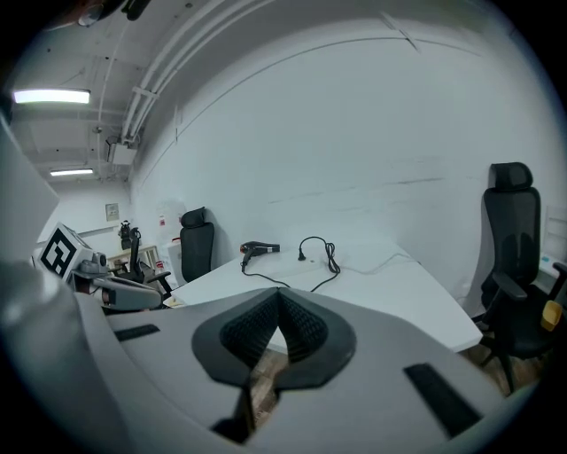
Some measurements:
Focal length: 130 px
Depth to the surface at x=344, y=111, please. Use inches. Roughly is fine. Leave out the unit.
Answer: 23
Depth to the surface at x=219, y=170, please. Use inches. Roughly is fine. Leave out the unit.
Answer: 40
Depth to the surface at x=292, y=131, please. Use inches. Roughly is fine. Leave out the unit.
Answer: 29
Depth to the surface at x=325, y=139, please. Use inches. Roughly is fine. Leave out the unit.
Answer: 26
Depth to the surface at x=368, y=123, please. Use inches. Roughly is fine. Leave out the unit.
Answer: 21
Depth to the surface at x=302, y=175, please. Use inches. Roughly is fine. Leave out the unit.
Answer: 29
